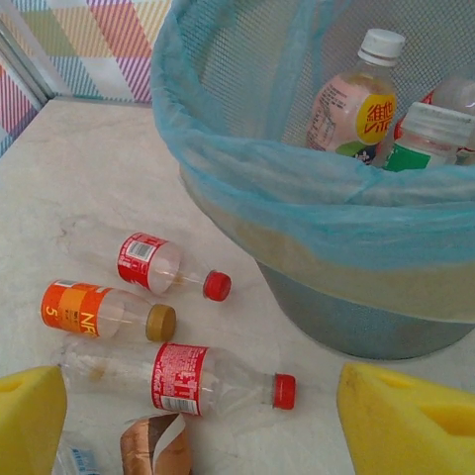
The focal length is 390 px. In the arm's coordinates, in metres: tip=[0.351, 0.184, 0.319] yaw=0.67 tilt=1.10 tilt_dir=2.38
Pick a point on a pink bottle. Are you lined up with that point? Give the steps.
Pink bottle: at (352, 104)
Going straight down, the gripper lands: below the image
Offset right in the image ~ 0.097 m
Offset up in the image ~ 0.248 m
Image right, in the arm's axes = (cos(yaw), sin(yaw)) = (cos(0.67), sin(0.67)) = (0.784, 0.621)
Image up, in the arm's axes = (-sin(yaw), cos(yaw)) = (-0.621, 0.784)
Move = offset right * image right + offset up * image up = 0.097 * (0.784, 0.621) + 0.248 * (-0.621, 0.784) = (-0.078, 0.255) m
Goal = tip + move = (0.351, 0.184) + (-0.078, 0.255) = (0.273, 0.439) m
Distance to move = sqrt((-0.078)**2 + 0.255**2) = 0.267 m
Lined up (within 0.02 m)? 0.267 >= 0.02, so no
